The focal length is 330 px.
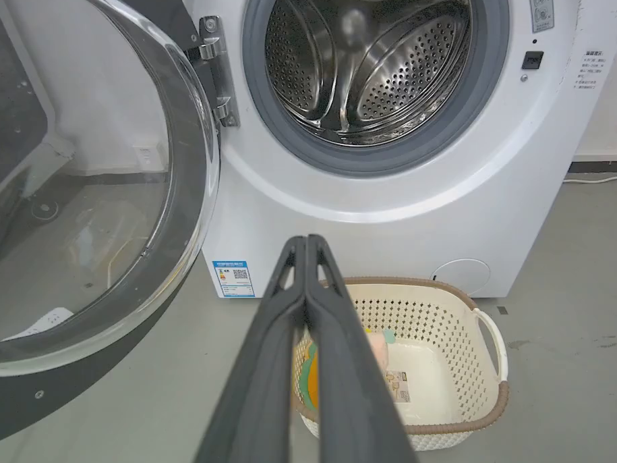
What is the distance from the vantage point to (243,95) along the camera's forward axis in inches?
17.92

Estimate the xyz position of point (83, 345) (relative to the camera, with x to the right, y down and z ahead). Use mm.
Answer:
(-175, 88, 254)

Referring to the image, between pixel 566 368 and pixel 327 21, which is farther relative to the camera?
pixel 327 21

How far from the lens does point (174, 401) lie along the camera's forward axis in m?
0.583

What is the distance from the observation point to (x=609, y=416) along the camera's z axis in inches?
19.94

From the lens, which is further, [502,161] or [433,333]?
[433,333]

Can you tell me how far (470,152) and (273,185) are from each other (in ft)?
1.015

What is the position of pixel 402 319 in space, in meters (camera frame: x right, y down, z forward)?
(0.171, 0.162, 0.604)

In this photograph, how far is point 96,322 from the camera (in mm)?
274

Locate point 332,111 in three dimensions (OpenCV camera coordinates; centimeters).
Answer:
(5.8, -30.4, 82.6)

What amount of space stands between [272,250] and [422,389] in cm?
35.6

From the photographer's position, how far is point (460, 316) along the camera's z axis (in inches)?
21.06

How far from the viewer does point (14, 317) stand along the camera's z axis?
0.781ft

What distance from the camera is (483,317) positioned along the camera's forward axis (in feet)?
1.572

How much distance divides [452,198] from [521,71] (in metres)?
0.195

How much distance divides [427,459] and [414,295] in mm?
244

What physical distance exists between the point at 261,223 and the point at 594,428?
0.633 m

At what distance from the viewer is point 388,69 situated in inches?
29.34

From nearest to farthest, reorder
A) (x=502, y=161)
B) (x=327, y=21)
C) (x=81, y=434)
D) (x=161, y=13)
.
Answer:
1. (x=161, y=13)
2. (x=502, y=161)
3. (x=81, y=434)
4. (x=327, y=21)

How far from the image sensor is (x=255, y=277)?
0.662 meters

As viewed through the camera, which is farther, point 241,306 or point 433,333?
point 241,306

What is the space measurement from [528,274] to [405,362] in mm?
391

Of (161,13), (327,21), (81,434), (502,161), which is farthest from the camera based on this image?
(327,21)
